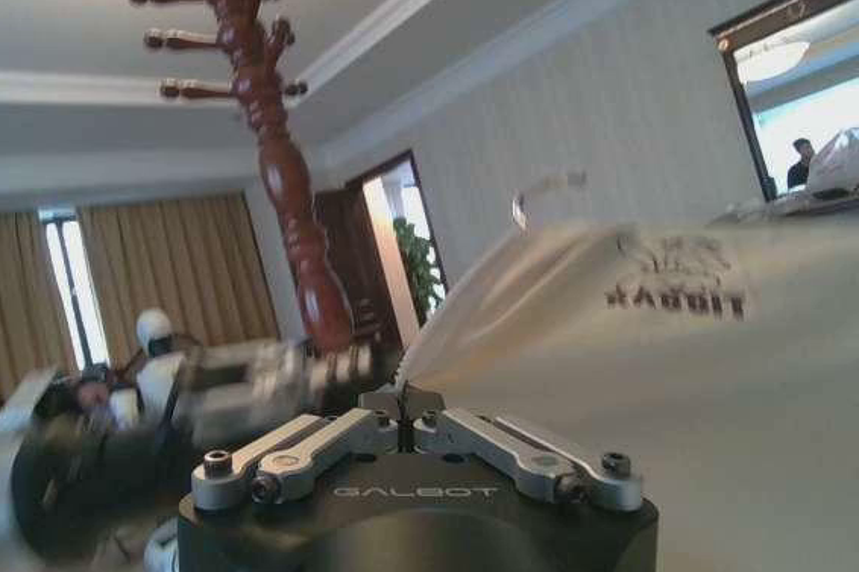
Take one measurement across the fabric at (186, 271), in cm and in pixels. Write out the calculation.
Physical size ~ 148.4 cm
Endpoints: (95, 287), (259, 259)
Size in the image = sqrt((259 - 95)**2 + (287 - 259)**2) = 166 px
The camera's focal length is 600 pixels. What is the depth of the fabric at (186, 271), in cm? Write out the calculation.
Depth = focal length * physical size / size in the image = 600 * 148.4 / 166 = 536.4 cm
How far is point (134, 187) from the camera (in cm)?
475.1
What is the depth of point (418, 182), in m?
5.035
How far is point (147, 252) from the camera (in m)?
5.185
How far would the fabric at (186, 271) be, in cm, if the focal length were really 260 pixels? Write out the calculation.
Depth = focal length * physical size / size in the image = 260 * 148.4 / 166 = 232.4 cm
